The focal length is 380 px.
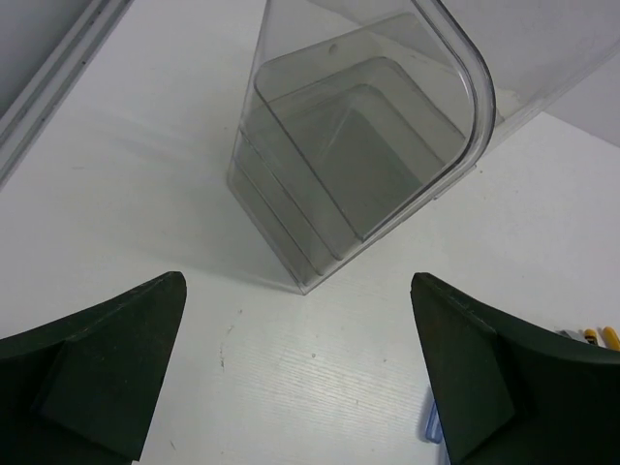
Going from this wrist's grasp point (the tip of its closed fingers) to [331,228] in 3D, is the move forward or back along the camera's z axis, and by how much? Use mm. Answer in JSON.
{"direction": "forward", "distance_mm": 207}

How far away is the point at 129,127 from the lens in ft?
1.422

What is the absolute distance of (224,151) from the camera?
459mm

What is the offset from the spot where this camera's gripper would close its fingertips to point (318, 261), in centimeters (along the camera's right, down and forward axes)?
(1.1, 0.7, 22.8)

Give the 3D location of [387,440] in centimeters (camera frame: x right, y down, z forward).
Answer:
(7.9, 21.4, 39.6)

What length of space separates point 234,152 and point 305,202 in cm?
9.8

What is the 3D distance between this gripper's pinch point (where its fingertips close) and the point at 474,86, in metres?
0.132

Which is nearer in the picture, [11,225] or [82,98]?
[11,225]

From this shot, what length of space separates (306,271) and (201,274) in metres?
0.111

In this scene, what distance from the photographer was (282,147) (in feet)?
1.124

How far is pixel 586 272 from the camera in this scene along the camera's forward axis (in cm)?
57.1

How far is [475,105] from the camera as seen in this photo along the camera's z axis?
19.2cm

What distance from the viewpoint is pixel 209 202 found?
0.430 metres

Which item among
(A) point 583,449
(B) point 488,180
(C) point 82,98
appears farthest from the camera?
(B) point 488,180

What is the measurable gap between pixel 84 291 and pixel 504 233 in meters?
0.537

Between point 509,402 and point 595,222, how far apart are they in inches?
27.28

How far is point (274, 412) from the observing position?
374 millimetres

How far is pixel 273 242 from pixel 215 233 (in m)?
0.065

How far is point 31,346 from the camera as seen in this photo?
76mm

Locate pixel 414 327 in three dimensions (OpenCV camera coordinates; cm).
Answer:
(12.1, 10.8, 45.2)

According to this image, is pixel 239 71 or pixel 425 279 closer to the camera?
pixel 425 279

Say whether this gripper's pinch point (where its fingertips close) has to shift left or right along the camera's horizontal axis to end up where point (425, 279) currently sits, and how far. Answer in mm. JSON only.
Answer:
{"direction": "right", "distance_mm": 46}

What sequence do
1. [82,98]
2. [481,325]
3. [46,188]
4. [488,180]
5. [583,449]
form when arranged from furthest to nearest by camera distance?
[488,180] > [82,98] > [46,188] > [481,325] > [583,449]

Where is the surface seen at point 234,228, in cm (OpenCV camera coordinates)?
(-8.8, -1.1, 42.9)

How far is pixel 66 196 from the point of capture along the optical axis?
1.268 feet

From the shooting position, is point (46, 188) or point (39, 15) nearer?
point (46, 188)

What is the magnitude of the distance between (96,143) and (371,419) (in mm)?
424
